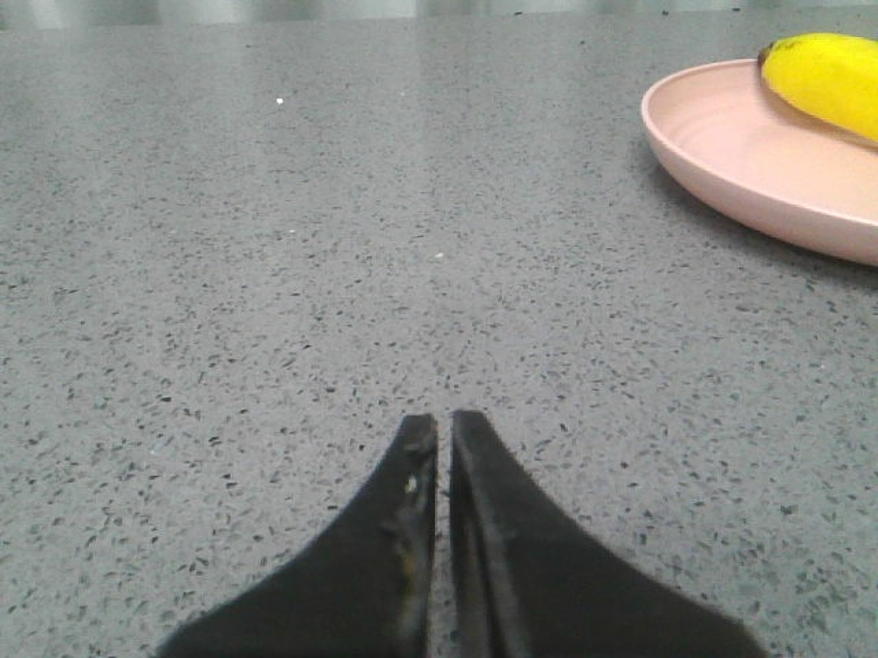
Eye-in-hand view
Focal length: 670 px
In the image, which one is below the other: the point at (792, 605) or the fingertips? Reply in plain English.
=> In the image, the point at (792, 605) is below the fingertips.
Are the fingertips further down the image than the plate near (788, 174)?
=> Yes.
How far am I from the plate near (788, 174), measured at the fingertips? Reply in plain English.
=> I'd put it at 258 millimeters.
